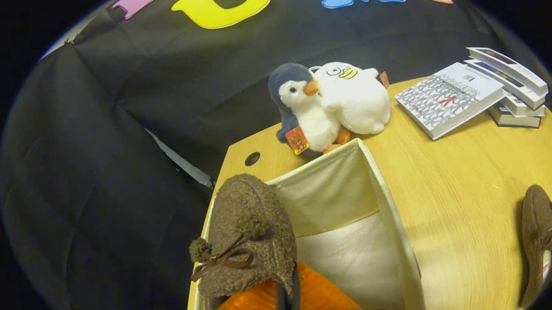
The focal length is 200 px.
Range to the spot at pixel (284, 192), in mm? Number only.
215
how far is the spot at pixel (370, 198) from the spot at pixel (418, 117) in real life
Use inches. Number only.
9.6
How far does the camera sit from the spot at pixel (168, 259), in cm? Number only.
59.2
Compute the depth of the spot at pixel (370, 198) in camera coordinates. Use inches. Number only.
8.8
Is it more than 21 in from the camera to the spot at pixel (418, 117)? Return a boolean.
False
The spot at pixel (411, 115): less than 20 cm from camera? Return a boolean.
False
